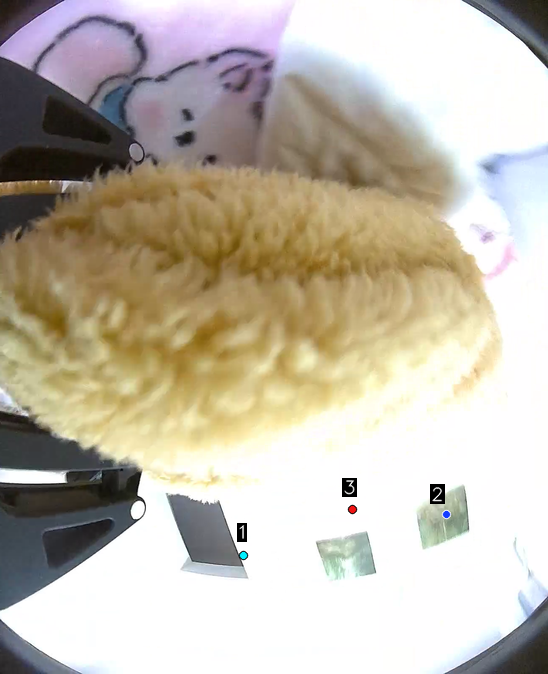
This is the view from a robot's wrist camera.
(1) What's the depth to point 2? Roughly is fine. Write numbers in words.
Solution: one hundred fourteen centimetres
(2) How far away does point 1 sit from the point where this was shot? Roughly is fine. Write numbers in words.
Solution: one hundred fifty-seven centimetres
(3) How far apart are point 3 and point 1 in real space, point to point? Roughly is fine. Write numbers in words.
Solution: one hundred four centimetres
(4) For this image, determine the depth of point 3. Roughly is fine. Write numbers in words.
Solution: one hundred forty-one centimetres
